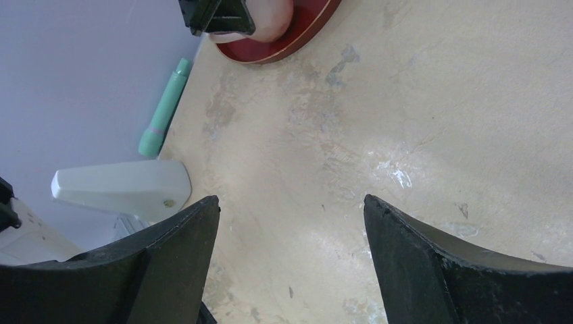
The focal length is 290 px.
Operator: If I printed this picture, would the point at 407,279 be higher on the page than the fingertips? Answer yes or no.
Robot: no
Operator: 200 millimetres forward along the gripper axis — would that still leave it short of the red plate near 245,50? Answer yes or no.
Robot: yes
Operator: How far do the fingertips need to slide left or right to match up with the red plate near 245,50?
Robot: 77 millimetres to the left
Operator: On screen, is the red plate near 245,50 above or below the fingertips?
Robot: above
